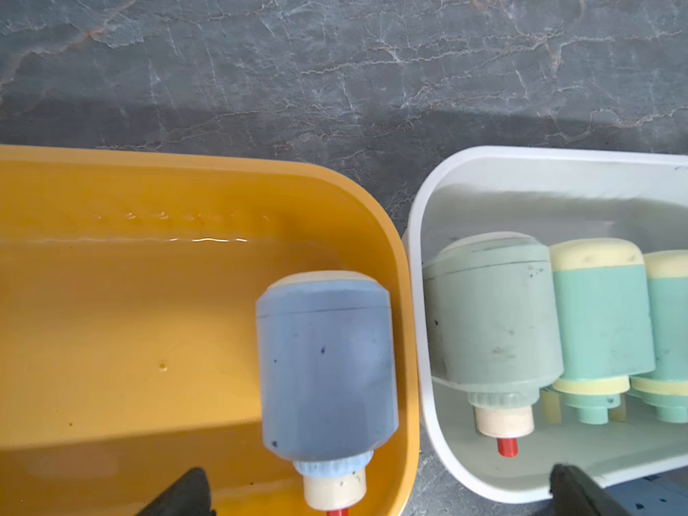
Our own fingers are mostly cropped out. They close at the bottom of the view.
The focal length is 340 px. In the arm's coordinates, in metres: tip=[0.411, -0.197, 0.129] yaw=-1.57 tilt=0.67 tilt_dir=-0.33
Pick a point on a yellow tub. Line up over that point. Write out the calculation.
Yellow tub: at (40, 173)
Where the gripper would land: (357, 461)
Offset right in the image ~ -0.120 m
Offset up in the image ~ 0.101 m
Image right, in the arm's axes = (cos(yaw), sin(yaw)) = (cos(-1.57), sin(-1.57)) = (0.001, -1.000)
Image up, in the arm's axes = (-sin(yaw), cos(yaw)) = (1.000, 0.001)
Move = offset right * image right + offset up * image up = -0.120 * (0.001, -1.000) + 0.101 * (1.000, 0.001) = (0.101, 0.120) m
Target = tip + move = (0.411, -0.197) + (0.101, 0.120) = (0.512, -0.077) m
Length of the move = sqrt(0.101**2 + 0.120**2) = 0.157 m
Lined up already (within 0.02 m)? 0.157 >= 0.02, so no
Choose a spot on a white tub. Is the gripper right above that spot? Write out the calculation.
White tub: at (573, 162)
Where the gripper would land: (357, 461)
Offset right in the image ~ 0.128 m
Offset up in the image ~ 0.134 m
Image right, in the arm's axes = (cos(yaw), sin(yaw)) = (cos(-1.57), sin(-1.57)) = (0.001, -1.000)
Image up, in the arm's axes = (-sin(yaw), cos(yaw)) = (1.000, 0.001)
Move = offset right * image right + offset up * image up = 0.128 * (0.001, -1.000) + 0.134 * (1.000, 0.001) = (0.134, -0.128) m
Target = tip + move = (0.411, -0.197) + (0.134, -0.128) = (0.545, -0.325) m
Length of the move = sqrt(0.134**2 + (-0.128)**2) = 0.185 m
Lined up (within 0.02 m)? 0.185 >= 0.02, so no
